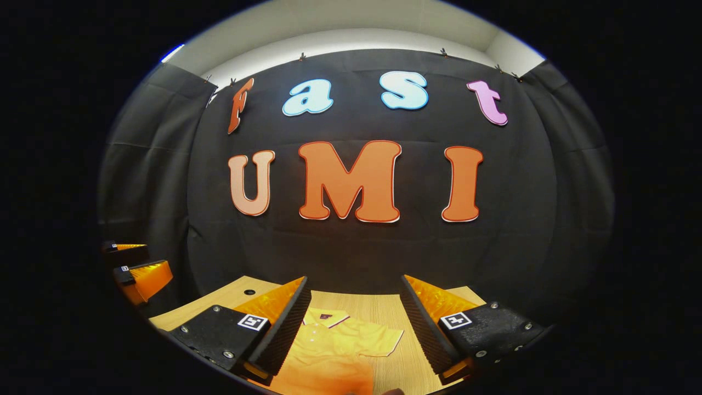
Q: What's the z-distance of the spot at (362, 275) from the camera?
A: 643 mm
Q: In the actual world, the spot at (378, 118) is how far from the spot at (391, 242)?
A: 494 mm
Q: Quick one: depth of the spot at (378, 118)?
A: 539 mm
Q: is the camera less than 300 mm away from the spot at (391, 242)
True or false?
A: false
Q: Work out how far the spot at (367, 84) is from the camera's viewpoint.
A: 522 mm
